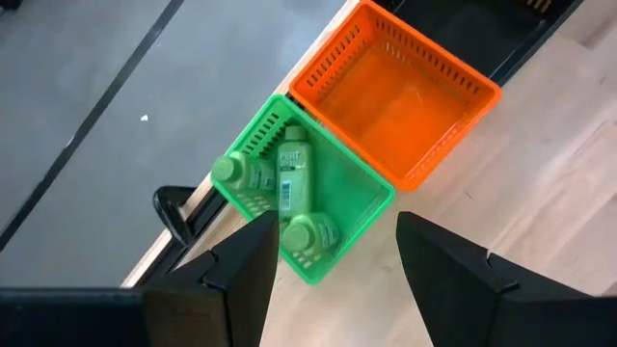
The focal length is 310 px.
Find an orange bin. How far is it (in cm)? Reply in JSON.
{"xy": [390, 92], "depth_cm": 32.7}
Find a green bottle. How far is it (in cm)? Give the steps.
Position in the image: (311, 235)
Edge pixels: (308, 214), (312, 255)
Span in pixels = √((312 - 308)² + (255 - 214)²) = 41 px
Real span ≈ 3.2 cm
Distance = focal length × real span / span in pixels = 310 × 3.2 / 41 = 24.2 cm
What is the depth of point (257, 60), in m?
1.369
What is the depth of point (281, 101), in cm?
30.9
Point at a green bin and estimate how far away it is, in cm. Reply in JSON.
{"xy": [354, 193], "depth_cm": 32.6}
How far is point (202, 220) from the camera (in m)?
0.365
